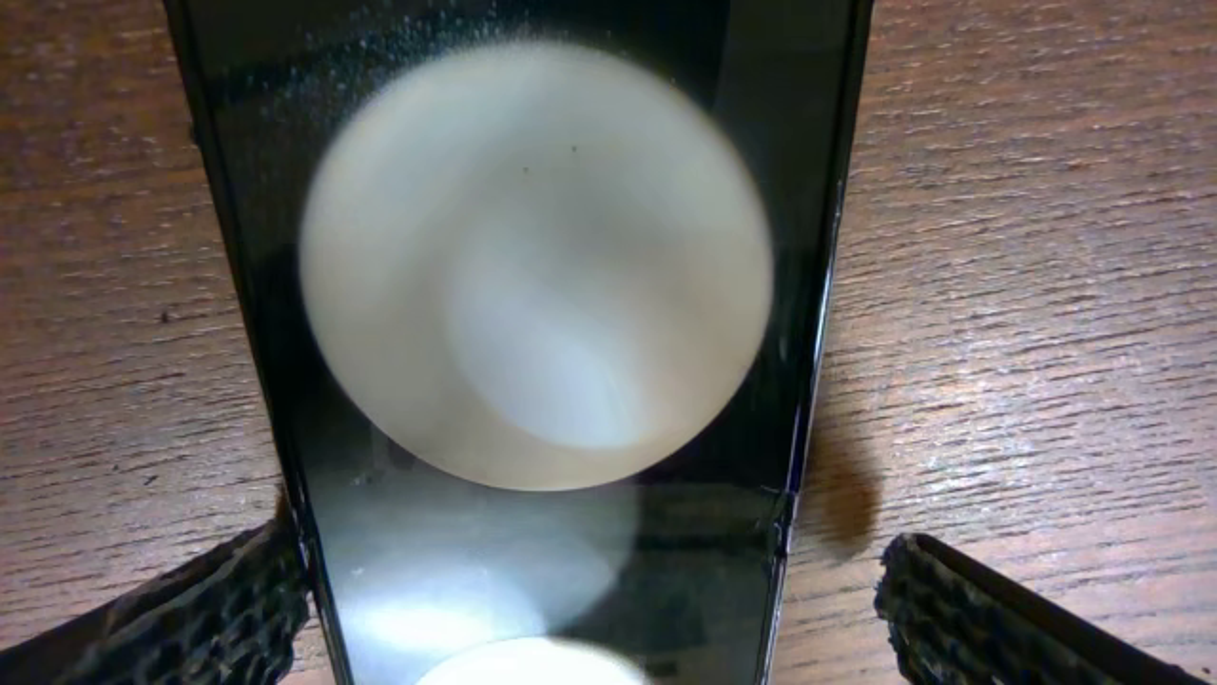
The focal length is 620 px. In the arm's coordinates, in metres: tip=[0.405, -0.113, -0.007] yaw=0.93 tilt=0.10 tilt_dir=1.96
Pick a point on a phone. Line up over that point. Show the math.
Phone: pixel (632, 567)
Where the gripper would land: (603, 562)
Gap right in the image ≈ 0.005 m
Gap up in the image ≈ -0.001 m
Image right, in the arm's axes = (cos(yaw), sin(yaw)) = (cos(0.93), sin(0.93)) = (0.598, 0.802)
Image up, in the arm's axes = (-sin(yaw), cos(yaw)) = (-0.802, 0.598)
Move = gap right * image right + gap up * image up = 0.005 * (0.598, 0.802) + (-0.001) * (-0.802, 0.598) = (0.004, 0.003) m
Target = tip + move = (0.405, -0.113) + (0.004, 0.003) = (0.409, -0.110) m
Distance to move = sqrt(0.004^2 + 0.003^2) = 0.005 m
Already lined up (within 0.02 m)? 0.005 < 0.02, so yes
